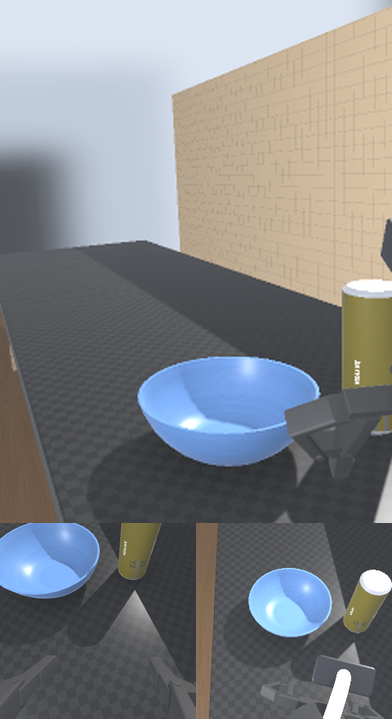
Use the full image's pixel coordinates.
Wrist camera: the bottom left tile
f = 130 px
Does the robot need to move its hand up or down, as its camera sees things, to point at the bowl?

up

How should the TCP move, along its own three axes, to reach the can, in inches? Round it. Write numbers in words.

right two inches, up five inches, forward four inches

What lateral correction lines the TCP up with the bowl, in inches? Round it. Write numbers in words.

left five inches

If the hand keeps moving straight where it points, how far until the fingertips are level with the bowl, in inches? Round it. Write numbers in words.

six inches

